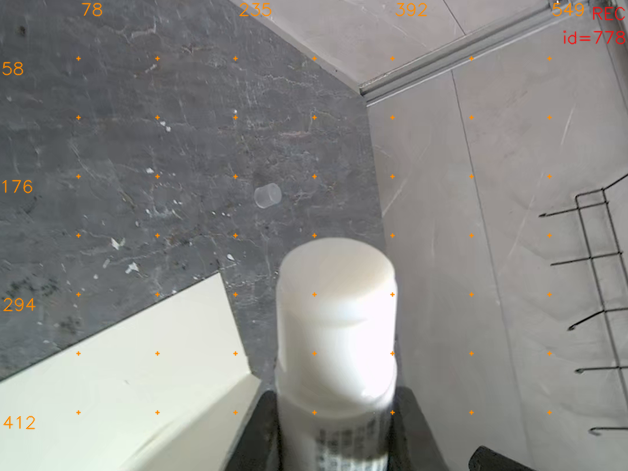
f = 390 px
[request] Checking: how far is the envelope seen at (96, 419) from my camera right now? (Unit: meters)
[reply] 0.320 m
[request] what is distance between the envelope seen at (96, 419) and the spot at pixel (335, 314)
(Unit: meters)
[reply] 0.325 m
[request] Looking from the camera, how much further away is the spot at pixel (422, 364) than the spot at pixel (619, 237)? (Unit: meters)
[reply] 0.190 m
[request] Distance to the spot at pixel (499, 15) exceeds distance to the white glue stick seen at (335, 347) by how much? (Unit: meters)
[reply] 0.583 m
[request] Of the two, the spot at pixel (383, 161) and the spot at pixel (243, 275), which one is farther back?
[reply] the spot at pixel (383, 161)
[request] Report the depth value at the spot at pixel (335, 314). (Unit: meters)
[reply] 0.068 m
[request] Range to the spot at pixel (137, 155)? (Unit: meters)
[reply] 0.379 m
